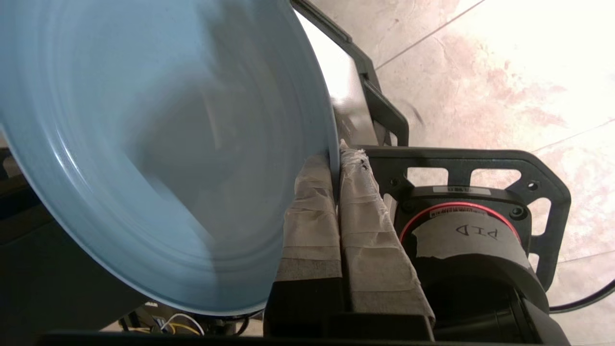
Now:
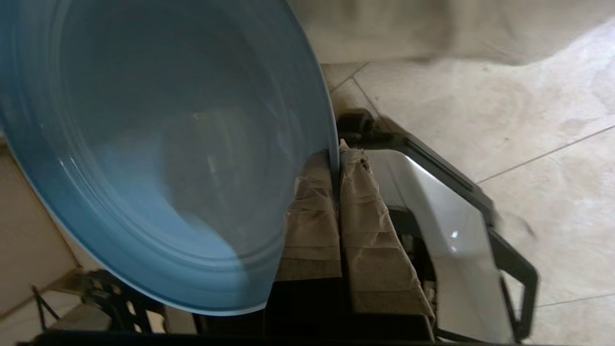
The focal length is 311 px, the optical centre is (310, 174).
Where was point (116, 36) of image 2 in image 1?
out of view
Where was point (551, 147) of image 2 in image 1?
[434, 26]
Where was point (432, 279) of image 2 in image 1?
hidden
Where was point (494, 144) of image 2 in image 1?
[386, 27]
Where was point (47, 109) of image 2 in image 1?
out of view
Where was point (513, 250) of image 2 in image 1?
[386, 101]
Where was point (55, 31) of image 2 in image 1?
out of view
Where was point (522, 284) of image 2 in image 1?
[395, 136]
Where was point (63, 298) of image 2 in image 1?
out of view
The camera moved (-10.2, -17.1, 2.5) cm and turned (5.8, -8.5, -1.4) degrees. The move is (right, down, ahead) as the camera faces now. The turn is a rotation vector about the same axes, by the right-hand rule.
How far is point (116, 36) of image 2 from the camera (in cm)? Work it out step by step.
Same point in image 1: out of view, so can't triangulate
Estimated depth ≈ 15.7 cm
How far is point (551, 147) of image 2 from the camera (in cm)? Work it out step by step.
Same point in image 1: (434, 26)
Lens distortion: small
Without the rotation = (434, 26) rotated by (-5.8, 8.5, 1.4) degrees = (488, 57)
Shift in y = 57 − 147 = -90 px
Pixels from centre = 57 − 174 = -117 px
Depth = (focal length × move down − pixels from centre × move ahead) / shift = (311 × (-17.1) − (-117) × 2.5) / (-90) = (-5318.1 − (-292.5)) / (-90) = -5025.6 / (-90) = 55.8 cm
